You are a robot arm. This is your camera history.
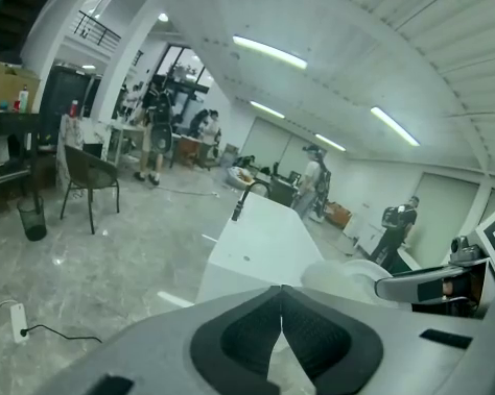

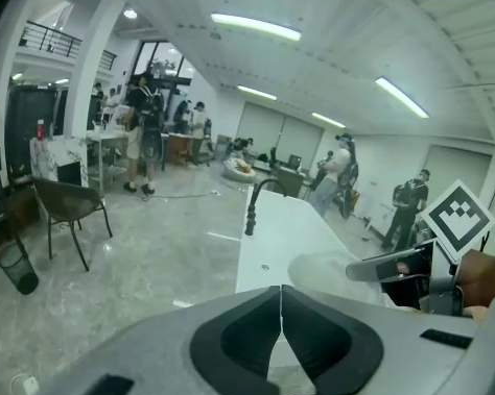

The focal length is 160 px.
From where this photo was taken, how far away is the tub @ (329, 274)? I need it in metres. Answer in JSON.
{"result_m": 0.2}

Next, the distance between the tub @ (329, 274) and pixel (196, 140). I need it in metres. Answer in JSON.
{"result_m": 4.6}

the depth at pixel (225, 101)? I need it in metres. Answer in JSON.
{"result_m": 5.4}

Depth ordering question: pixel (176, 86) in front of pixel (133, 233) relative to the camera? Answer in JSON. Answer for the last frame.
{"result": false}

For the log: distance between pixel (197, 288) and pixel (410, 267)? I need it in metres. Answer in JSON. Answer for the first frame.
{"result_m": 3.1}

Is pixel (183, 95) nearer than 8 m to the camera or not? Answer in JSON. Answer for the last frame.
{"result": true}

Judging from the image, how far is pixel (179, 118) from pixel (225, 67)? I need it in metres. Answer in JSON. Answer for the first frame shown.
{"result_m": 3.7}

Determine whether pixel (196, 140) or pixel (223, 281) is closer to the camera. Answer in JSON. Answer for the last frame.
{"result": "pixel (223, 281)"}

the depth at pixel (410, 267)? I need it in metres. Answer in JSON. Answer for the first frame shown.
{"result_m": 1.6}

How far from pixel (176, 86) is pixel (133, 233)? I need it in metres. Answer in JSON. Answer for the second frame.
{"result_m": 7.1}

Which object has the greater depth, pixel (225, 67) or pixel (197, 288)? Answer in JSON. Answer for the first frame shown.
{"result": "pixel (225, 67)"}

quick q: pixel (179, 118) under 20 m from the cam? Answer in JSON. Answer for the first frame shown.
{"result": true}

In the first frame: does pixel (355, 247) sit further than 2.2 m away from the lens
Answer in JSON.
{"result": true}

